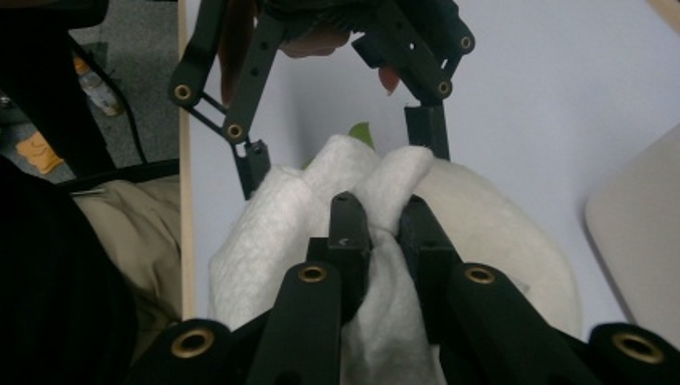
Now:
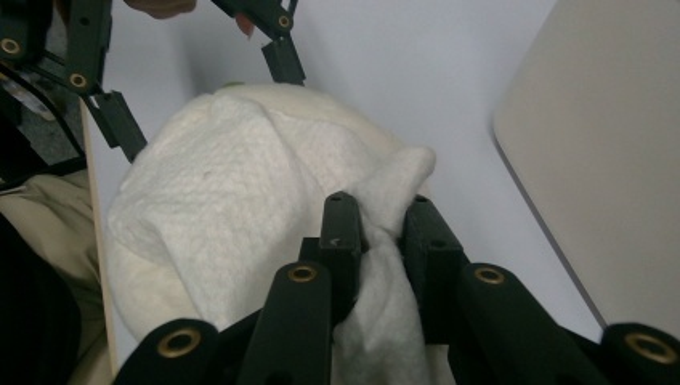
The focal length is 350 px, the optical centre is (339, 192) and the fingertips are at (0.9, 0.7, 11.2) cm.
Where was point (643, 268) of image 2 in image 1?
out of view
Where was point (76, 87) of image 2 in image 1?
[231, 137]
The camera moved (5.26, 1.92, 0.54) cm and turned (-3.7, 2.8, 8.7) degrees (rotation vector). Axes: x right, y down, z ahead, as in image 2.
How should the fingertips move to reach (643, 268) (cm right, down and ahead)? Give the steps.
Same point in image 1: out of view, so can't triangulate
Estimated depth ≈ 16.8 cm
Right of the camera ≈ 14.8 cm
Down from the camera ≈ 3.7 cm
Offset = (right, down, depth) - fingertips = (14.8, 3.7, 16.8) - (0.9, 0.7, 11.2) = (13.9, 3.0, 5.6) cm
Between the fingers? no
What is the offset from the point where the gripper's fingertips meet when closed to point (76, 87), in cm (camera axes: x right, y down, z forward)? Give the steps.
Same point in image 1: (231, 137)
Lens distortion: small
Without the rotation = (231, 137) rotated by (3.7, -2.8, -8.7) degrees = (202, 131)
Disparity in x = 202 - 76 = 126 px
Pixels from centre = 202 - 339 = -137 px
Depth = (focal length · move right - pixels from centre · move ahead) / disparity = (350 · 5.26 - (-137) · 0.54) / 126 = (1841 - (-73.98)) / 126 = 1914.98 / 126 = 15.2 cm
Right of the camera ≈ -11.6 cm
Down from the camera ≈ -4.6 cm
Offset = (right, down, depth) - fingertips = (-11.6, -4.6, 15.2) - (0.9, 0.7, 11.2) = (-12.5, -5.3, 4.0) cm
Between the fingers? no
